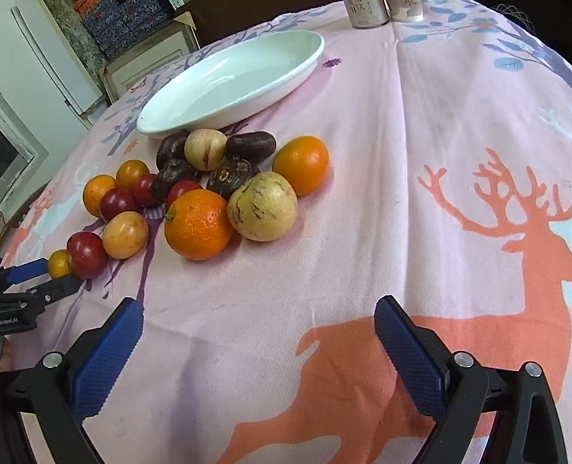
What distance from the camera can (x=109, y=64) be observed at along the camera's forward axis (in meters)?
1.171

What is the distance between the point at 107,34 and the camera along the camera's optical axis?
110.0 cm

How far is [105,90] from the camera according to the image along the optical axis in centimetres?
128.4

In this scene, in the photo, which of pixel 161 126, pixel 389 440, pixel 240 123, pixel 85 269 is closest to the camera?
pixel 389 440

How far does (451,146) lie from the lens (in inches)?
6.53

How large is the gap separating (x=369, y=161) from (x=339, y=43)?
0.863 feet

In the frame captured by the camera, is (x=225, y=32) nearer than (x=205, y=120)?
No

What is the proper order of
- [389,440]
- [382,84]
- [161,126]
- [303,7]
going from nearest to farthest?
[389,440] → [382,84] → [161,126] → [303,7]

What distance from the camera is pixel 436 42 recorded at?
249mm

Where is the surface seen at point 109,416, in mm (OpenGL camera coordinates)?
(-107, -119, -129)

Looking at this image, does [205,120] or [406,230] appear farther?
[205,120]

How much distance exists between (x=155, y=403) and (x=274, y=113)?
262 mm

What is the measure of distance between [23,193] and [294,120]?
138.8cm

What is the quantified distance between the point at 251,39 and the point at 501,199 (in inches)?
16.54

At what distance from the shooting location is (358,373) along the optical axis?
112 mm

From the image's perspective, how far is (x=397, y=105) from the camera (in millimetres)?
210

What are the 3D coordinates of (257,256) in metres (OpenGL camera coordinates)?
(-0.017, -0.015, -0.174)

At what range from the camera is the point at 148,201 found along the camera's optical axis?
23.8cm

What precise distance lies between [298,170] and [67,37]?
1753 mm

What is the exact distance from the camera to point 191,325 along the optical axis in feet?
0.513

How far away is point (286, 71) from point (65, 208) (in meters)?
0.365

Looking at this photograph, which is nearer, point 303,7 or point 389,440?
point 389,440

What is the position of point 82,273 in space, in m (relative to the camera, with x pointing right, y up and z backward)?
(-0.167, -0.037, -0.194)
